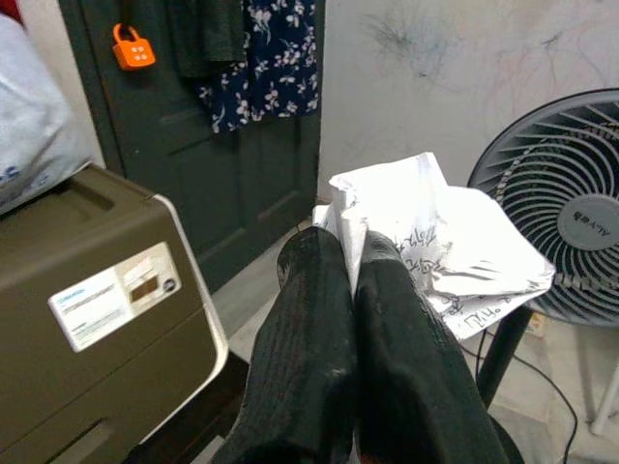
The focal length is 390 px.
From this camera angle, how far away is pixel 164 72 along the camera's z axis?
0.84 metres

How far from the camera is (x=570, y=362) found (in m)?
1.03

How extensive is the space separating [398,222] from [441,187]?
1.9cm

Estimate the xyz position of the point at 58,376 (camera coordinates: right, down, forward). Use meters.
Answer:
(-0.189, 0.112, 0.292)

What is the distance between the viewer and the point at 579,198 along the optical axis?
40.3cm

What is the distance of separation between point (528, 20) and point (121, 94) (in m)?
0.98

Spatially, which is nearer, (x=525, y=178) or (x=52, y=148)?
(x=52, y=148)

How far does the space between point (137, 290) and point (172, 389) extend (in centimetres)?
11.2

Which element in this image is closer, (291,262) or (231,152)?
(291,262)

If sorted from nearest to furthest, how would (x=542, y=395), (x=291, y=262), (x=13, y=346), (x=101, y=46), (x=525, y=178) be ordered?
(x=291, y=262) → (x=13, y=346) → (x=525, y=178) → (x=101, y=46) → (x=542, y=395)

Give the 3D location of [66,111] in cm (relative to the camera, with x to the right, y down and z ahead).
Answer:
(-24.4, -11.7, 38.8)

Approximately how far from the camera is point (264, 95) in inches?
40.96

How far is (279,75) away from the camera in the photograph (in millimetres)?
1039

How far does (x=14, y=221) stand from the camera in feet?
1.16

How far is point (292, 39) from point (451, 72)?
47.1 cm

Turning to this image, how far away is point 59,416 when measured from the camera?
0.972 ft

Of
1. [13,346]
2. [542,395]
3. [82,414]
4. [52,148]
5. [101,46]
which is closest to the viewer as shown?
[13,346]

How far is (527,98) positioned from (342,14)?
0.60 m

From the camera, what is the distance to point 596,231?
403 mm

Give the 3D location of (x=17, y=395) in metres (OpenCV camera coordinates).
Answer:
(-0.206, 0.118, 0.274)

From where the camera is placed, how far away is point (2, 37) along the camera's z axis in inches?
14.44

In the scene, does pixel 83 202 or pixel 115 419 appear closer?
pixel 115 419

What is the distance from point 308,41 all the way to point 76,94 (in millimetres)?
590
